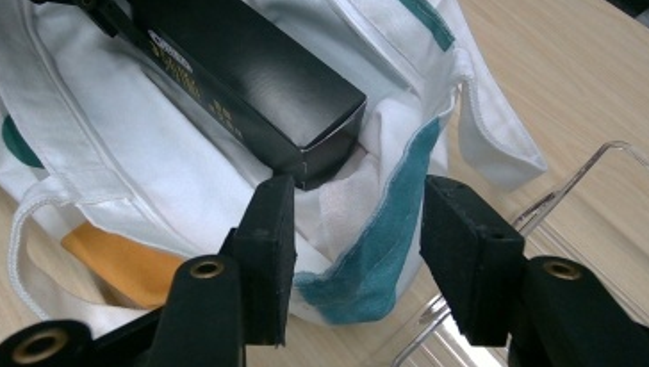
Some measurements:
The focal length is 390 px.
Can you tell how far the surface at [264, 339] is from the camera? A rough figure will do. Tell me briefly. -> It's roughly 78mm from the lens.
From the camera, how far is the surface at [648, 216]? A rough figure will do. Tell me briefly. -> It's about 253mm away.
Distance, the surface at [430, 301] to the surface at [648, 289]? A rough figure will do. Tell me briefly. -> 136mm
What's the camera depth reading for the surface at [578, 61]? A rough figure will do. Tell me briefly. -> About 312mm.
Estimate how far from the lens the surface at [252, 303] is. A rough figure will do. Tell me briefly. -> The depth is 76mm.
